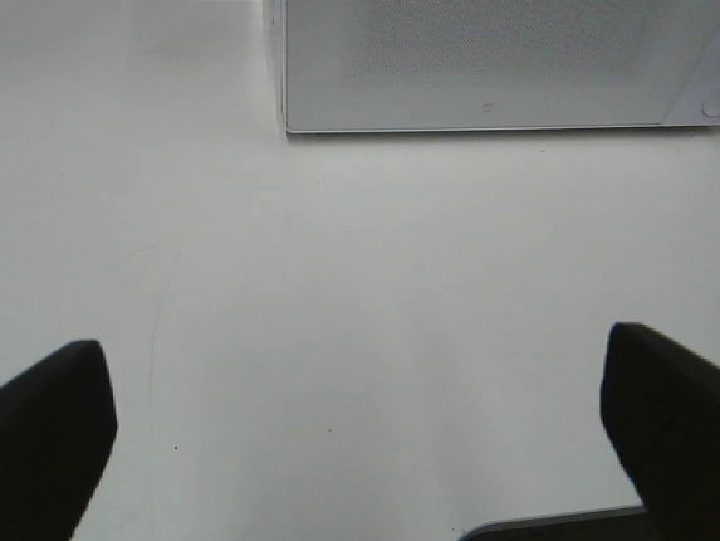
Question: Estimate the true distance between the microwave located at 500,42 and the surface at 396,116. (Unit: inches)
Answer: 4.0

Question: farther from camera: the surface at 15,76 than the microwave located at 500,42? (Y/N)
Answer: Y

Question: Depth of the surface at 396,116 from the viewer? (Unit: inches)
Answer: 20.6

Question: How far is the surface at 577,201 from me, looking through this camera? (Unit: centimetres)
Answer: 52.2

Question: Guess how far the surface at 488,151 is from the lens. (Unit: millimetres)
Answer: 551

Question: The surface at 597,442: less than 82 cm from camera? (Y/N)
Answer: Y

